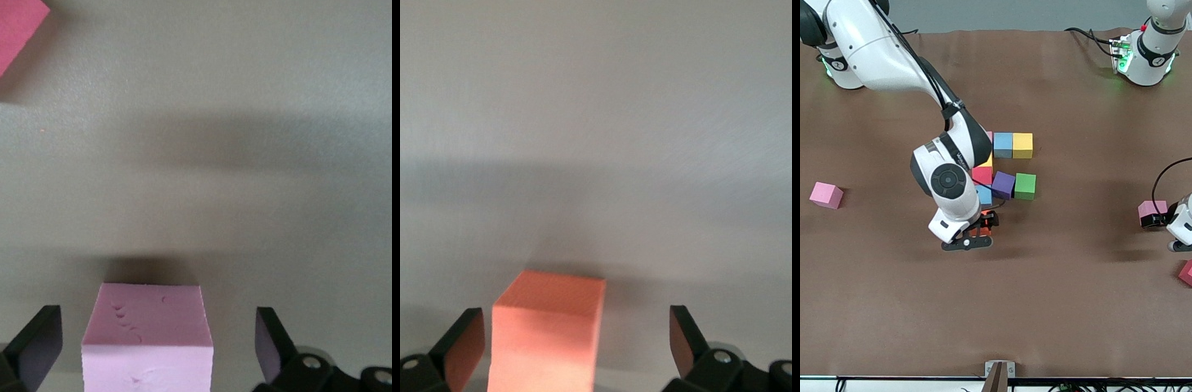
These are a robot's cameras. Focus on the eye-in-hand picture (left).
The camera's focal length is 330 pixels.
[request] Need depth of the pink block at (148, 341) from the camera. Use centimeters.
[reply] Around 15.6 centimeters.
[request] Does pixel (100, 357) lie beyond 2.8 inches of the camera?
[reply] Yes.
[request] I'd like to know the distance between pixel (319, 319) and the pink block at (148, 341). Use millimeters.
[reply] Close to 131 millimeters.
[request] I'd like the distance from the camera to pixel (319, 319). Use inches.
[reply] About 9.0 inches.
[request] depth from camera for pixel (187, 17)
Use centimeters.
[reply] I'd estimate 17.6 centimeters.
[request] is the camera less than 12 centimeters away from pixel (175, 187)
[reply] No.
